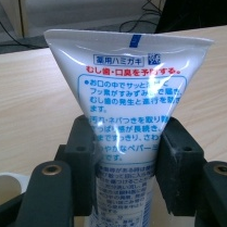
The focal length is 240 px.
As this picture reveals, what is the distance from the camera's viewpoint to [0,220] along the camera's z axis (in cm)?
6.2

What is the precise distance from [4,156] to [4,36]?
1354 millimetres

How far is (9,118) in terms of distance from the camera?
0.262 m

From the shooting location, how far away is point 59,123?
0.887 feet

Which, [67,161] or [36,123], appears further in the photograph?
[36,123]

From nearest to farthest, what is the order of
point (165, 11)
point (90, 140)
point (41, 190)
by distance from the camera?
point (41, 190) < point (90, 140) < point (165, 11)

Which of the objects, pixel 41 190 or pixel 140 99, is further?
pixel 140 99

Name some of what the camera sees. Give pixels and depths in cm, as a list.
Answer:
- toothpaste tube [127, 122]: 9.0 cm

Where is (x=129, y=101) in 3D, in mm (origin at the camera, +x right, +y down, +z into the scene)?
(6, -4, 90)

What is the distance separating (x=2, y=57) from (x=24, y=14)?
1185 mm

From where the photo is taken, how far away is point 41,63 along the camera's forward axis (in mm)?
330

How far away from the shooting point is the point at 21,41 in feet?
4.485

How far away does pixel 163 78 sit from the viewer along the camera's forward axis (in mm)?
92

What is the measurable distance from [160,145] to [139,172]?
1.3cm

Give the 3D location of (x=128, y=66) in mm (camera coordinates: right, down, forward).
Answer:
(6, -18, 90)

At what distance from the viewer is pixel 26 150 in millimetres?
241

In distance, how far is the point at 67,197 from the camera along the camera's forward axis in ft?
0.195

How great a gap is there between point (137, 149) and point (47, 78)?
250mm
